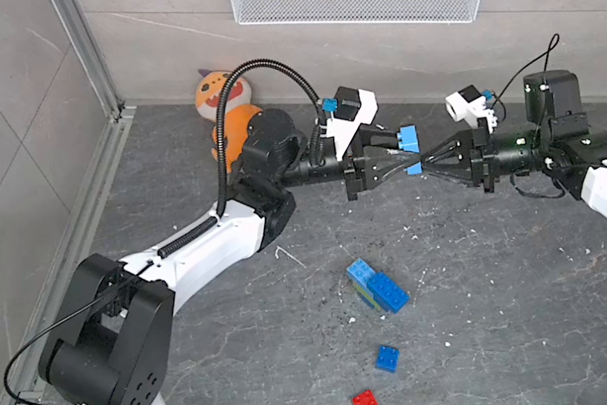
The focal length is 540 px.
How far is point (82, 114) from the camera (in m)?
1.187
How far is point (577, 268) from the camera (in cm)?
97.4
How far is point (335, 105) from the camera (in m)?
0.644
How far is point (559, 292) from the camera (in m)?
0.945
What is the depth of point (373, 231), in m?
1.019
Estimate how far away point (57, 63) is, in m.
1.062
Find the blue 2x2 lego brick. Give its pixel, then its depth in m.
(387, 359), 0.852 m
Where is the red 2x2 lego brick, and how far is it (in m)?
(366, 403), 0.812 m
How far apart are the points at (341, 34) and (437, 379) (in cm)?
67.5
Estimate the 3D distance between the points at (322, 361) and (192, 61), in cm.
68.4
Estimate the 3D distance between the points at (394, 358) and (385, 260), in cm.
18.0
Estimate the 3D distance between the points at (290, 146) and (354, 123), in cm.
8.2
